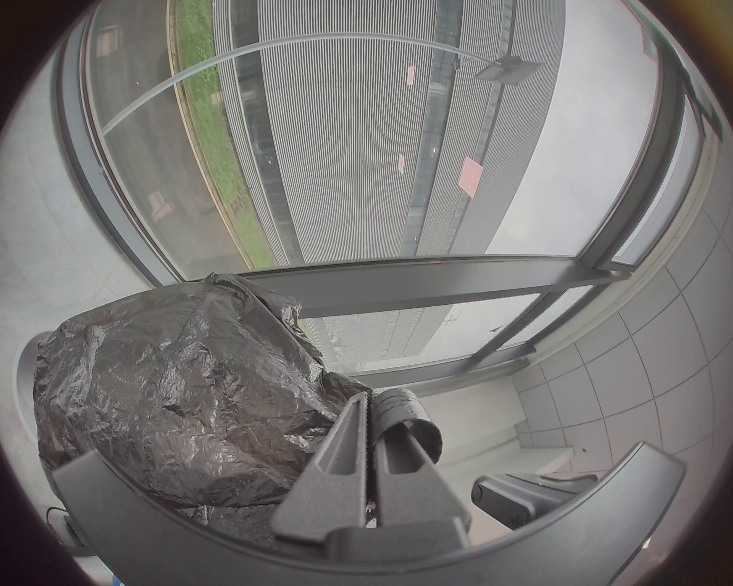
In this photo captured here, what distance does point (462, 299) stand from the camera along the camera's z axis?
2.123ft

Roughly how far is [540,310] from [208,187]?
1728 mm

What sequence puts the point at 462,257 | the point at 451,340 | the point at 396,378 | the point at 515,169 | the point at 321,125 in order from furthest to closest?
the point at 396,378
the point at 451,340
the point at 462,257
the point at 515,169
the point at 321,125

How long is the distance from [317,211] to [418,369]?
6.082 ft

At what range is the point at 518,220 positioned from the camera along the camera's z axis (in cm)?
60.9

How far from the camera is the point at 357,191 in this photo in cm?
48.9

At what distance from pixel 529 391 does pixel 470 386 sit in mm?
903

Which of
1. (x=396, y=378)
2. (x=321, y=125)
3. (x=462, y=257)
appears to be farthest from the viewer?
(x=396, y=378)

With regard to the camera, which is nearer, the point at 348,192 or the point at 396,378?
the point at 348,192

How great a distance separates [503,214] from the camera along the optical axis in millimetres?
590

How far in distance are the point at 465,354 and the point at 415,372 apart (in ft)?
1.793

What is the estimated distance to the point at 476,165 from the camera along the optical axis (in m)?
0.452

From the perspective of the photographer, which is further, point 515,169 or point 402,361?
point 402,361

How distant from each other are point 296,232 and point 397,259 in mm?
352

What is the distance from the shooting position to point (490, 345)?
167.1 cm

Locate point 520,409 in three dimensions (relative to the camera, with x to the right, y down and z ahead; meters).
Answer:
(2.206, 1.653, 2.134)

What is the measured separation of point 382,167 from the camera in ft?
1.459

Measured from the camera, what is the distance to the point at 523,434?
1.977m

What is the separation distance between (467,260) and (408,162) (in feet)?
1.458

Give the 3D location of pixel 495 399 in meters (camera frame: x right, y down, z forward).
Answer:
(1.749, 1.423, 2.193)

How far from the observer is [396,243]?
652 mm

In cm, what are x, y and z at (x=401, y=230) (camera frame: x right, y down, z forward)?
(11.3, -20.3, 61.1)

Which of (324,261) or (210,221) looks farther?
(324,261)
